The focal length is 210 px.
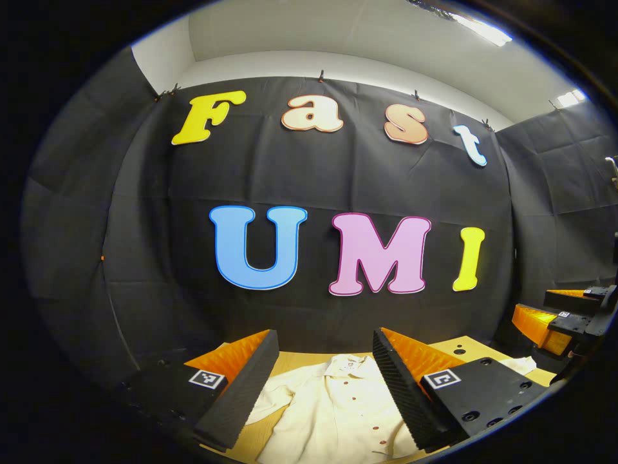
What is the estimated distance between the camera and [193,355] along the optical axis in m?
0.659

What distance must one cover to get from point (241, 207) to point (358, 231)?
40.1 cm

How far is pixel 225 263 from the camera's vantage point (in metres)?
0.657

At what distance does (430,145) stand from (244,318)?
1058 millimetres

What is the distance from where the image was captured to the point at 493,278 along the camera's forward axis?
63.1cm

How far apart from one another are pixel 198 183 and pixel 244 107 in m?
0.410

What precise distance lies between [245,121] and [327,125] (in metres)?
0.324

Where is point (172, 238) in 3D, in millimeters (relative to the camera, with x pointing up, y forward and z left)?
(-26, 669, 527)

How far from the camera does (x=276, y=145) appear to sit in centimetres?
67.9

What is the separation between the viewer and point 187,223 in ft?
2.189

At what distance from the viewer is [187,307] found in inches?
26.61

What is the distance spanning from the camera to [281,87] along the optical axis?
2.289ft

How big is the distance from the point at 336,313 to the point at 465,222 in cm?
64.5

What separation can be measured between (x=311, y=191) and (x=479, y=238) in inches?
28.31

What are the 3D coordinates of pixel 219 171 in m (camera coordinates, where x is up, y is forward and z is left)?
(0.246, 0.667, 0.328)

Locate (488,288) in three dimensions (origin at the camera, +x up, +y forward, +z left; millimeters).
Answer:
(-289, 631, -806)

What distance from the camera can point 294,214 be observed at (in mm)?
658

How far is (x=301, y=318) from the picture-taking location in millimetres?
667
